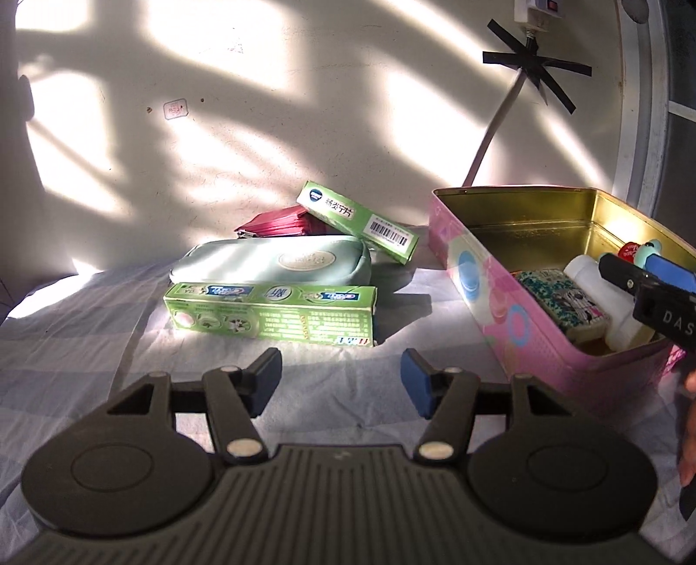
Which object lies further away from the lens, pixel (132, 94) or the green toothpaste carton at (272, 311)? Return JSON.
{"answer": "pixel (132, 94)"}
The pale green zip pouch at (272, 263): less than 60 cm from camera? Return JSON.
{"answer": true}
Please report the distance between the lens and the cloth-covered counter at (87, 339). Answer in cm. Return JSON.
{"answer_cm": 28.8}
Depth reading at pixel (233, 152), in cm? Return JSON.
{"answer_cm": 38.2}
The green toothpaste carton at (272, 311) to the red pouch at (279, 224), how far, in cm? Return JSON.
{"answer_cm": 12.6}
Does the red pouch at (279, 224) or pixel (220, 351) sit farther from the camera? Return JSON.
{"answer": "red pouch at (279, 224)"}
